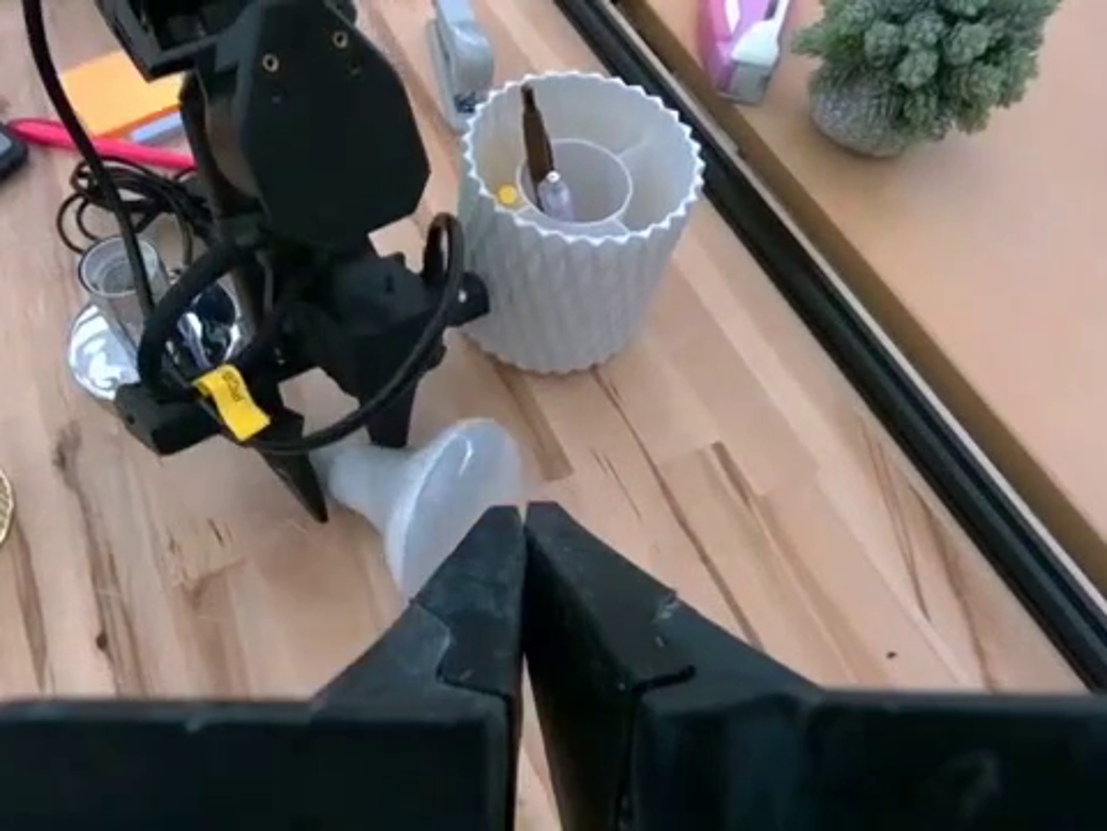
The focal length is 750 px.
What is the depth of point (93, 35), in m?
0.57
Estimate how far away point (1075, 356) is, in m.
0.47
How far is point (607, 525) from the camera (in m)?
0.40
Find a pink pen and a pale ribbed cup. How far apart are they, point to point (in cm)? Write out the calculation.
Pink pen: pixel (38, 130), depth ≈ 50.7 cm
Pale ribbed cup: pixel (573, 275), depth ≈ 35.5 cm
Offset in the image plane ≈ 36.3 cm
Depth offset = 50.7 − 35.5 = 15.2 cm
Distance = √(offset in the image plane² + depth offset²) = √(36.3² + 15.2²) = 39.4 cm
